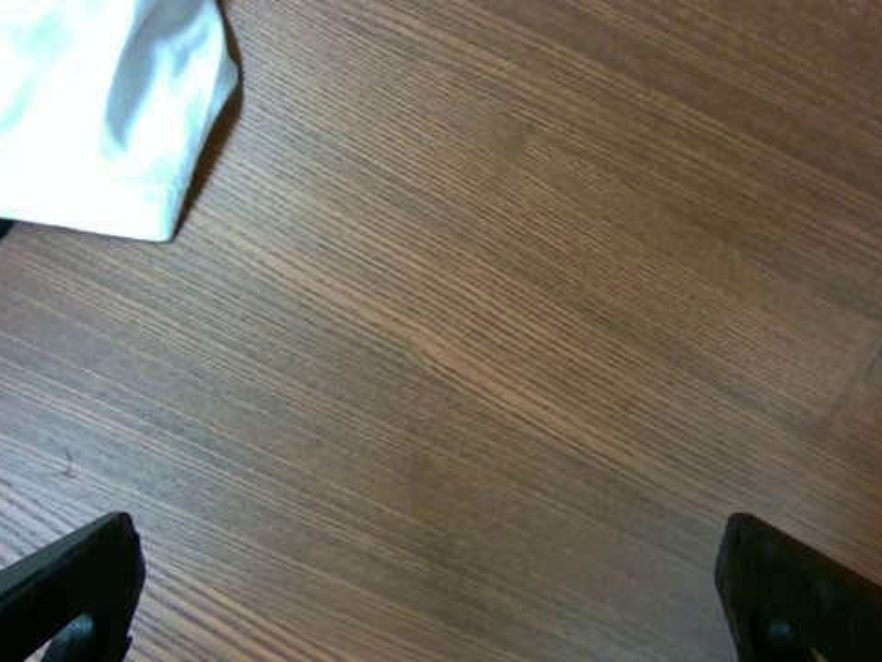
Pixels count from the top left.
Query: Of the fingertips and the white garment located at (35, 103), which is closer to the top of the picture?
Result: the white garment located at (35, 103)
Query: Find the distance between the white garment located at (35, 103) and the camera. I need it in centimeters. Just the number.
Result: 19.5
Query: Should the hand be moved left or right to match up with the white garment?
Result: left
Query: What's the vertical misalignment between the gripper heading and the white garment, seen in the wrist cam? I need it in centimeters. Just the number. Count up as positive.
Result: +5.4
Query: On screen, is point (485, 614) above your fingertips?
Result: no
